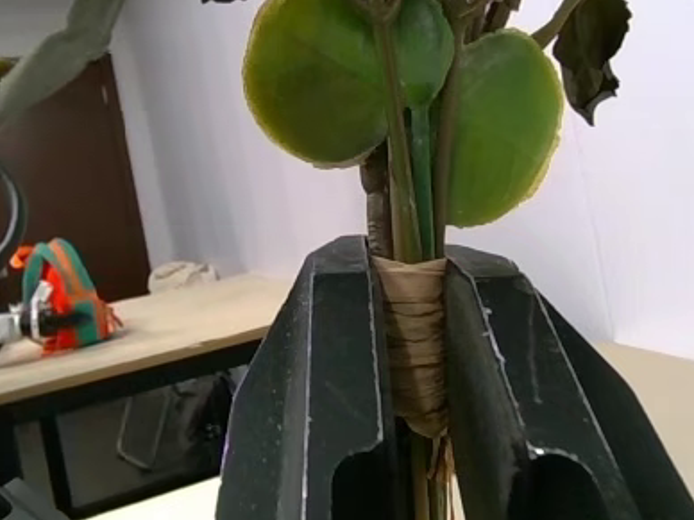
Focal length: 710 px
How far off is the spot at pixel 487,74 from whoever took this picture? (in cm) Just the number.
9.3
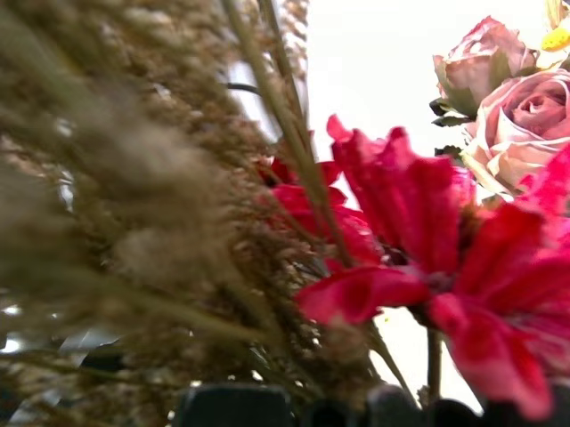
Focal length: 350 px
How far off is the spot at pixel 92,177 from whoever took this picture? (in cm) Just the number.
6.9
